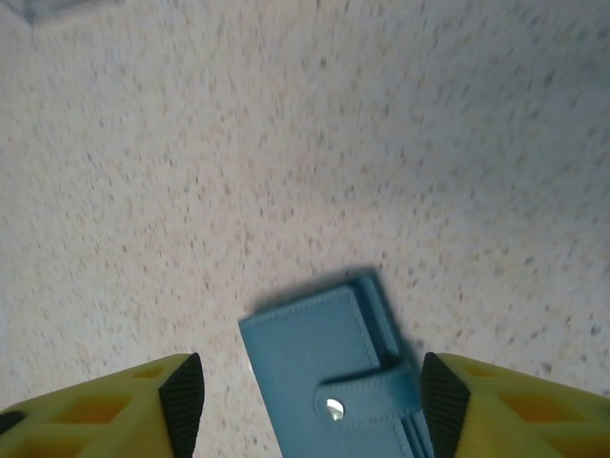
Range to the card holder seen at column 329, row 377 (m)? Digits only.
0.181
Range to point column 140, row 372 (m)? Digits only.
0.079
Range to point column 403, row 414 (m)? Digits only.
0.165
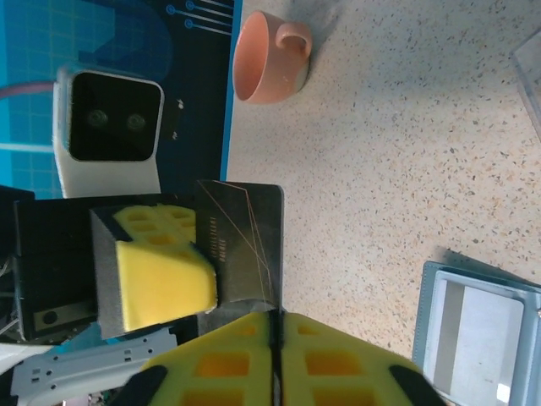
Range to the dark credit card seen at column 246, row 245 (m)? Digits only.
0.101
Range to point column 28, row 266 (m)? Digits only.
0.145
Range to point column 98, row 356 (m)? Digits only.
0.431
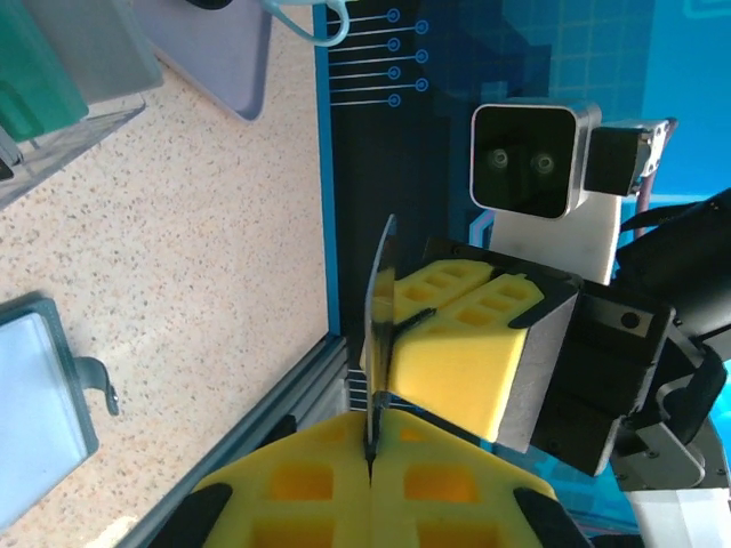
Range to point column 149, row 388 (m)? Digits only.
0.323
Range to the grey tray seen at column 97, row 47 (m)? Digits only.
0.195
Range to point column 24, row 282 (m)? Digits only.
0.233
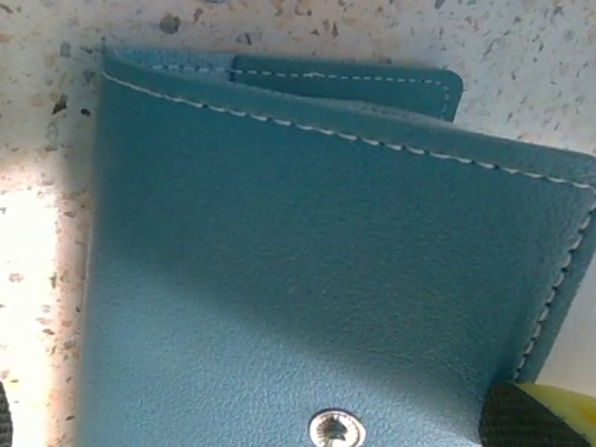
Range to the slate-blue soft folding wallet seen at column 288, row 286 (m)? Digits only.
0.092
Range to point column 162, row 212 (m)? Digits only.
0.091
Range to point column 268, row 123 (m)? Digits only.
0.083
